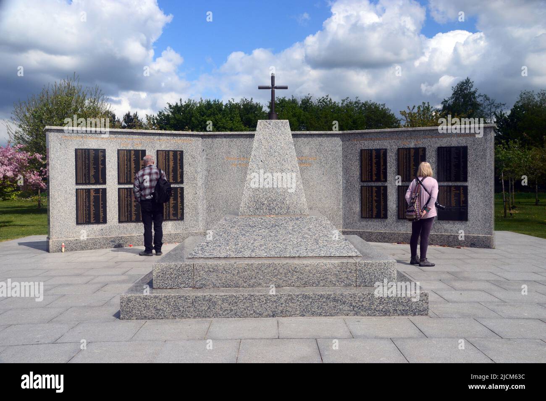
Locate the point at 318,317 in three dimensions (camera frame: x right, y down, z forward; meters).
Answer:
(0.55, 1.40, 4.83)

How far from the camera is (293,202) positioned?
6.15 metres

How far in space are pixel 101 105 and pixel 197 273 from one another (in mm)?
27897

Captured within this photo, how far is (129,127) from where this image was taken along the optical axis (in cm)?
4384

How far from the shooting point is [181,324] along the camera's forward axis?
15.2 ft

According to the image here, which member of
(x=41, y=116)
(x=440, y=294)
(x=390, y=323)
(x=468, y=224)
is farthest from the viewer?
(x=41, y=116)

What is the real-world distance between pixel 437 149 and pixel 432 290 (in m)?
5.53

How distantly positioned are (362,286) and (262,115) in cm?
5009

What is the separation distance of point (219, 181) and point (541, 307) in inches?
329

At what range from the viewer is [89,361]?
141 inches

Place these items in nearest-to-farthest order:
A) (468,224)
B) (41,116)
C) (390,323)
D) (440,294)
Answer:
(390,323), (440,294), (468,224), (41,116)

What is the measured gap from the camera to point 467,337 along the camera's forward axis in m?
4.11

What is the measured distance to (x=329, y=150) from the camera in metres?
11.6

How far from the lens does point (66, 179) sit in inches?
388

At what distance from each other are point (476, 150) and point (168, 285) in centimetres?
847

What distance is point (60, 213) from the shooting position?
9.82 meters

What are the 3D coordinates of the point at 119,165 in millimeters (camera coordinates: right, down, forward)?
(-4011, -908, 10508)

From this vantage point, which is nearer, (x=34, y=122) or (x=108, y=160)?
(x=108, y=160)

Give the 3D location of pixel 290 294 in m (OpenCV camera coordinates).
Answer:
(0.20, 1.12, 4.82)

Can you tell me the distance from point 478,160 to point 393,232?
2795mm

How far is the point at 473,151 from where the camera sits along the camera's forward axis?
1010 cm

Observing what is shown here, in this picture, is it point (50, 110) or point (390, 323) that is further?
point (50, 110)

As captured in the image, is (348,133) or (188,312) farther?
(348,133)
